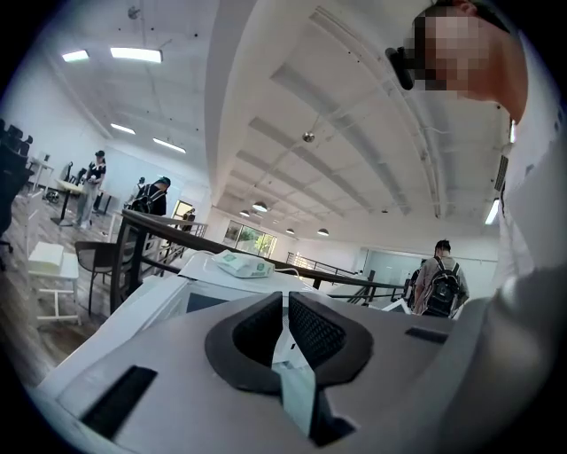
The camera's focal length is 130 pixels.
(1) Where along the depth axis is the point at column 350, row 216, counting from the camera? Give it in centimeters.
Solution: 616.5
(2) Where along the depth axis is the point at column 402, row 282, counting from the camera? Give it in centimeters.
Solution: 430.9
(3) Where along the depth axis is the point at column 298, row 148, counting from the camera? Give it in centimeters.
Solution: 339.7
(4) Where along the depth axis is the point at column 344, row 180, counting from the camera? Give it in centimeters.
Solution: 413.8
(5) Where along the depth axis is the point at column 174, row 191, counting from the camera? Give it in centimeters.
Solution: 419.5
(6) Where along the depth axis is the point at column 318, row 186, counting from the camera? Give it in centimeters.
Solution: 505.4
